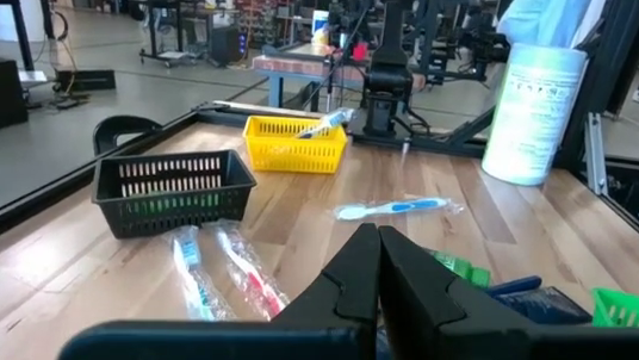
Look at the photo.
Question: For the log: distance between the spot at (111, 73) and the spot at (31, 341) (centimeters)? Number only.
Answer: 487

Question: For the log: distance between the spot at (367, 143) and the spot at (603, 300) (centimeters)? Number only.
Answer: 51

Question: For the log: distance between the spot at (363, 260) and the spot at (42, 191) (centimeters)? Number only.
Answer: 49

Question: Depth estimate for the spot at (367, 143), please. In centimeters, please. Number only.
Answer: 75

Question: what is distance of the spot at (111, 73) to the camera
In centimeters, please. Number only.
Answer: 446

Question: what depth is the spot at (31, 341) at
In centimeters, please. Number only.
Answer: 28

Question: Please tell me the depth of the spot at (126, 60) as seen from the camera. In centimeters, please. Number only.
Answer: 506

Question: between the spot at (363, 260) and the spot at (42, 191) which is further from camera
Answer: spot at (42, 191)

